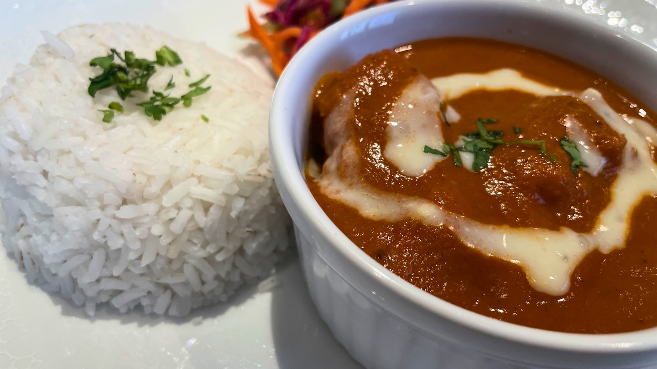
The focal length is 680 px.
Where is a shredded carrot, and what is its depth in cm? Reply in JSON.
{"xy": [273, 41], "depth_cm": 21.6}
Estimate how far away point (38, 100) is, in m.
0.17
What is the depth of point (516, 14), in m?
0.17
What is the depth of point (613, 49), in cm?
16.3
